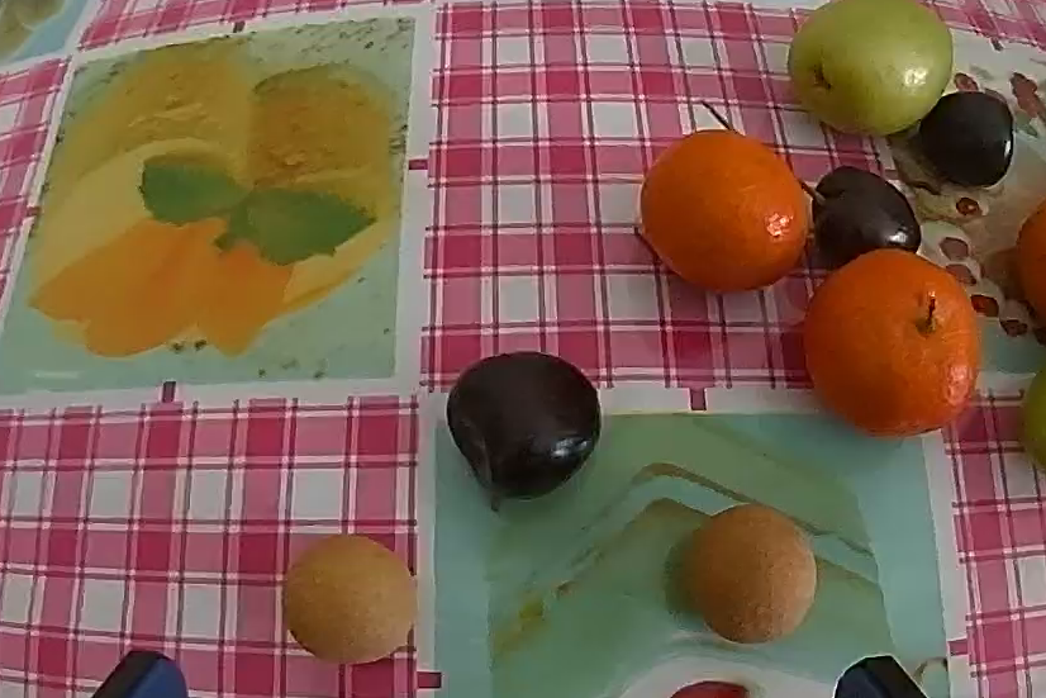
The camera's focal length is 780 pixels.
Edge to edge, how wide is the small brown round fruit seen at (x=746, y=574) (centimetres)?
approx. 2.5 centimetres
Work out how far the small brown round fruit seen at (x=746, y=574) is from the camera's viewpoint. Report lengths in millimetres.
approx. 140 millimetres
